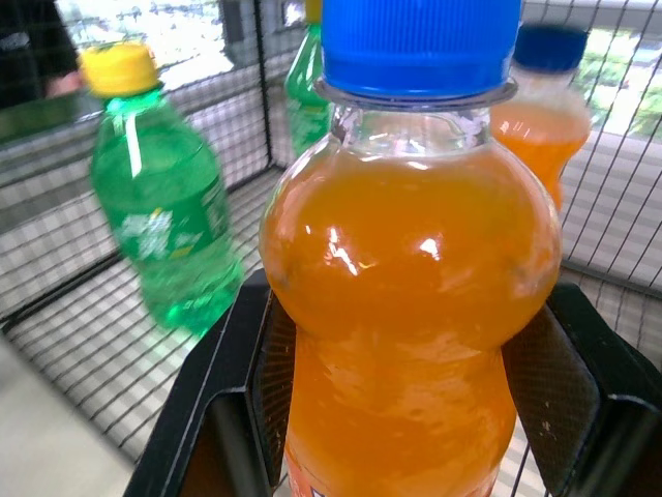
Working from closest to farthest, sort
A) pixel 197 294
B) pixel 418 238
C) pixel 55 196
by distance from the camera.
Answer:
pixel 418 238 → pixel 197 294 → pixel 55 196

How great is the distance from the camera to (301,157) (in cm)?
7.7

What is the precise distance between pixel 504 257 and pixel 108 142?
7.36 inches

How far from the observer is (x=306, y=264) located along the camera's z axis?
0.213 ft

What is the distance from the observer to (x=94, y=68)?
0.17 m

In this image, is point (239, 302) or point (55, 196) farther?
point (55, 196)

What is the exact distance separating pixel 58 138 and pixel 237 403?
0.37 metres

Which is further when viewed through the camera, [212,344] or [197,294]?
[197,294]

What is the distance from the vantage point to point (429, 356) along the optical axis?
0.07m

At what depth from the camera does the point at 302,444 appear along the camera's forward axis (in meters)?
0.10

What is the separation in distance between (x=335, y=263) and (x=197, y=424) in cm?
3.0

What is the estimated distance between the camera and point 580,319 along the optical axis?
69 millimetres

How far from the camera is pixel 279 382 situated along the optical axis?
0.07 metres

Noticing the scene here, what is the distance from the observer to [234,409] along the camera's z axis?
60 millimetres

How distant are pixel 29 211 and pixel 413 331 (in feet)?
1.30

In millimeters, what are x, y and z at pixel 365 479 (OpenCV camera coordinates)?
(9, 51, 89)

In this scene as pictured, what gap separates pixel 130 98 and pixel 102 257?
17.7 centimetres

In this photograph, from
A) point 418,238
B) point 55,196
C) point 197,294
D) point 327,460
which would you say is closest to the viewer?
point 418,238

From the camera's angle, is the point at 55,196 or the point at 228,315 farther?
the point at 55,196

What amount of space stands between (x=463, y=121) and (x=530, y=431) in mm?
57

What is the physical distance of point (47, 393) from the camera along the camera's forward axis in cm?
22.8

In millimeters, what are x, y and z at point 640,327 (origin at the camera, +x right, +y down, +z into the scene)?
(210, 54, 269)

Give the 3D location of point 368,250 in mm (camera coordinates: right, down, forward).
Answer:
(7, 0, 62)
